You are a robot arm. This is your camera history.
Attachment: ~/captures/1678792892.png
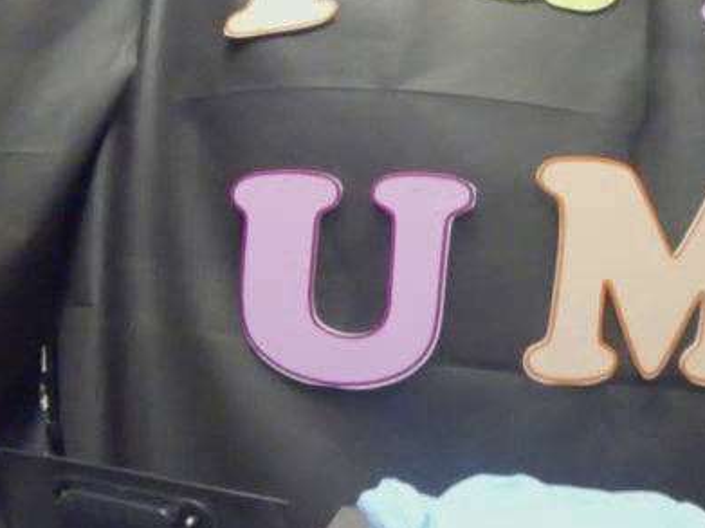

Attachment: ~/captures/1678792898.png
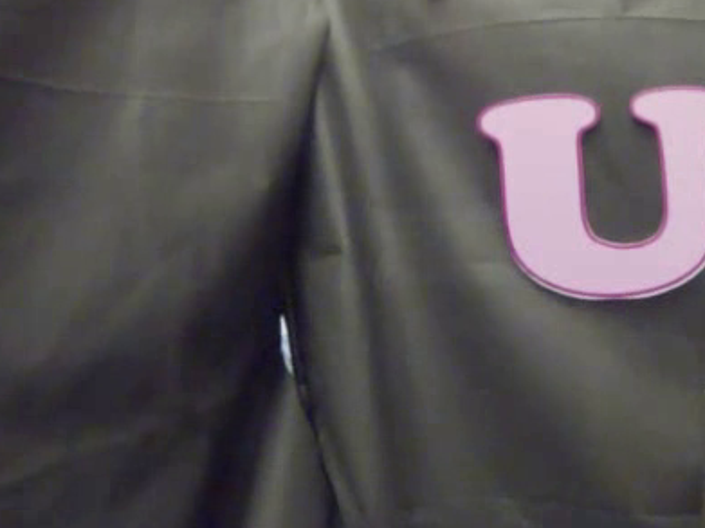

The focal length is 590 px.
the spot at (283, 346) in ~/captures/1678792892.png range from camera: 72.6cm.
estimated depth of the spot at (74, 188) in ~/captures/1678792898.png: 47.3cm.
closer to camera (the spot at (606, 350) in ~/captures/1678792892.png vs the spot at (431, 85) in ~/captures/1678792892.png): The spot at (606, 350) in ~/captures/1678792892.png.
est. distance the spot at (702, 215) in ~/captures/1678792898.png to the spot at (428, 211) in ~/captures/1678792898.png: 32.0cm.
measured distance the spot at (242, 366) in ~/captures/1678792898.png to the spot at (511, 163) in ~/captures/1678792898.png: 40.7cm.
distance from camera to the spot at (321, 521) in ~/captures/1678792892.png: 68.3cm.
